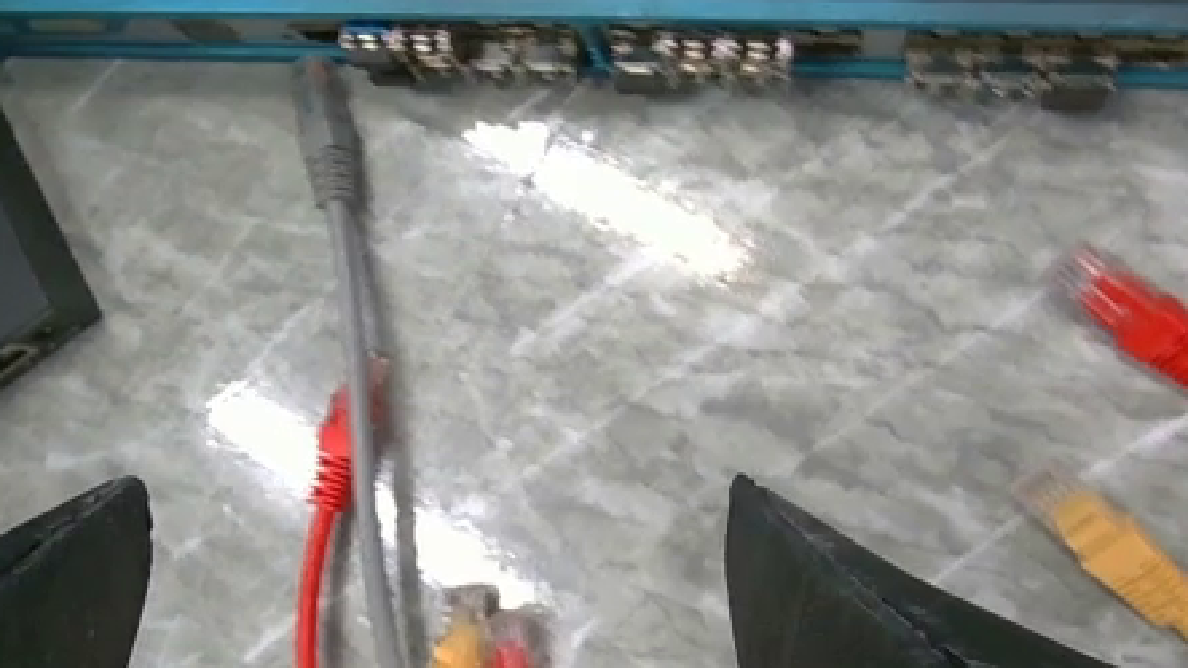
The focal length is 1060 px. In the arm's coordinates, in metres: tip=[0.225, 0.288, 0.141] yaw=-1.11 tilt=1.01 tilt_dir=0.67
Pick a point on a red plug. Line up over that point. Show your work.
Red plug: pixel (1154, 328)
Going straight down, the gripper lands at: (610, 498)
Error right in the picture ~ 0.122 m
Error up in the picture ~ 0.037 m
Picture right, in the arm's axes = (cos(yaw), sin(yaw)) = (cos(-1.11), sin(-1.11)) = (0.445, -0.896)
Picture up, in the arm's axes = (-sin(yaw), cos(yaw)) = (0.896, 0.445)
Move = error right * picture right + error up * picture up = 0.122 * (0.445, -0.896) + 0.037 * (0.896, 0.445) = (0.087, -0.093) m
Target = tip + move = (0.225, 0.288) + (0.087, -0.093) = (0.312, 0.195) m
Distance to move = sqrt(0.087**2 + (-0.093)**2) = 0.127 m
Lined up to begin with (within 0.02 m)? 0.127 >= 0.02, so no
